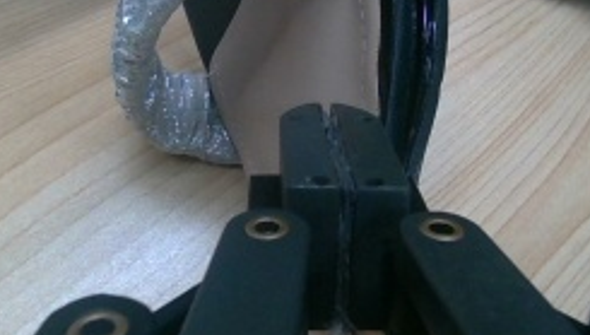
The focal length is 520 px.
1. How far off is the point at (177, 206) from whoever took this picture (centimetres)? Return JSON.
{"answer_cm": 16.1}
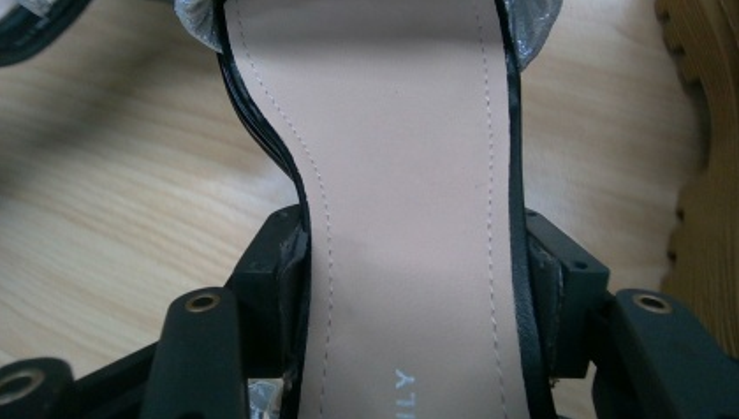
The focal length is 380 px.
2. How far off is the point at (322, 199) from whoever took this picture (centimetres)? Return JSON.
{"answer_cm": 8.1}
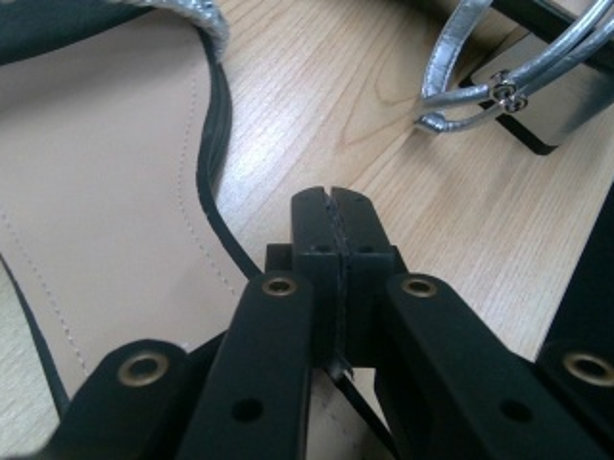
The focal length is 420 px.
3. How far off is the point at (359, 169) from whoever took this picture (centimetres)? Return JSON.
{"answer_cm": 15.8}
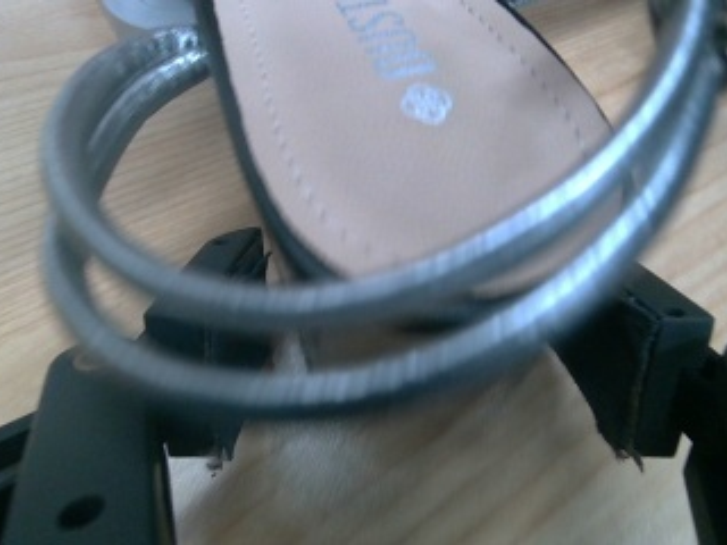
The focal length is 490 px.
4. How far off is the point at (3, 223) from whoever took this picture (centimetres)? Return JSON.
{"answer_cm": 11.8}
